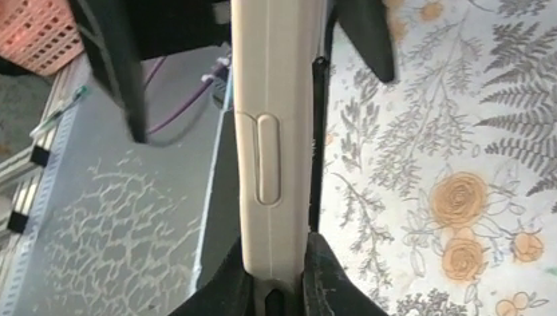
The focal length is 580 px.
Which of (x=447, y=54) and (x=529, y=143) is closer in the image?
(x=529, y=143)

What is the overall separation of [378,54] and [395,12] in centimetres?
31.1

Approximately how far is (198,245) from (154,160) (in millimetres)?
162

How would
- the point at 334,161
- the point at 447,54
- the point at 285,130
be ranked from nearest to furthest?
the point at 285,130
the point at 447,54
the point at 334,161

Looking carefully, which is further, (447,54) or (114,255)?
(114,255)

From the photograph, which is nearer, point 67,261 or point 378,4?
point 378,4

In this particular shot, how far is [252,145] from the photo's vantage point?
0.097m

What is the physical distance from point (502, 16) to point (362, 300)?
379 mm

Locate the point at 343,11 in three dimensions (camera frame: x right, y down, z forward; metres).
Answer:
(0.026, -0.058, 0.231)

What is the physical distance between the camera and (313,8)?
3.46 inches

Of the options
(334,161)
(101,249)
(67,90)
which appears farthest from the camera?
(67,90)

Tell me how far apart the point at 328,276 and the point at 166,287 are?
1.480 ft

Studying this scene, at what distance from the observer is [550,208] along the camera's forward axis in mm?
333

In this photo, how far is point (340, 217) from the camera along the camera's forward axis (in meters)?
0.436

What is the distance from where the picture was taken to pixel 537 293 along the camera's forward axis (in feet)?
1.040

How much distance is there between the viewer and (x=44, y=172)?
844mm

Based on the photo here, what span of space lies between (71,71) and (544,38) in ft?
2.527

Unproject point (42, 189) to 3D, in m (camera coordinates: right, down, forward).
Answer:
(-0.336, 0.045, 0.825)

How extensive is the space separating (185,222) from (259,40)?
0.484 m

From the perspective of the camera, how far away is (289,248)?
106mm

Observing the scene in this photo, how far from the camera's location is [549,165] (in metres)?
0.346

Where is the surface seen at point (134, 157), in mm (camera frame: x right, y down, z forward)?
(-169, 0, 684)

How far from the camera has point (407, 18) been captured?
1.593 ft
